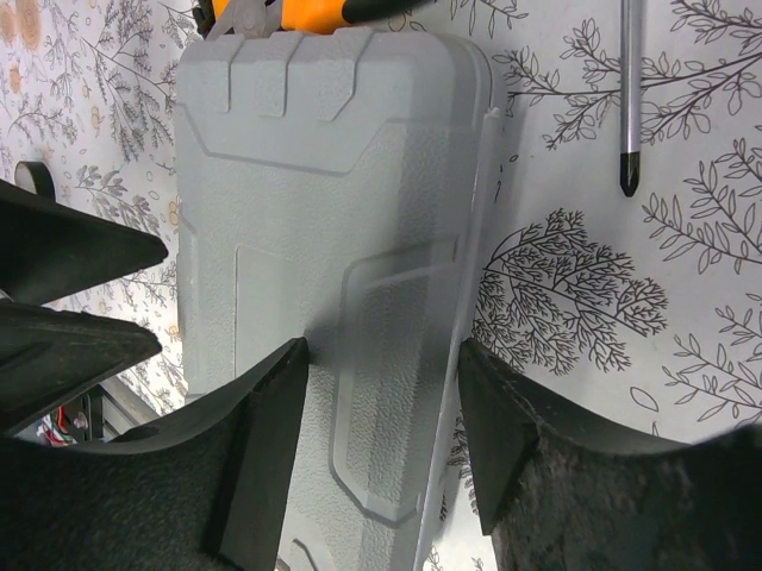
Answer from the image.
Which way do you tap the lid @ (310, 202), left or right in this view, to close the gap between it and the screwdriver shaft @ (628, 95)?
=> right
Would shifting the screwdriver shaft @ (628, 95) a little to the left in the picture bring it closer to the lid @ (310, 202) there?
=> yes
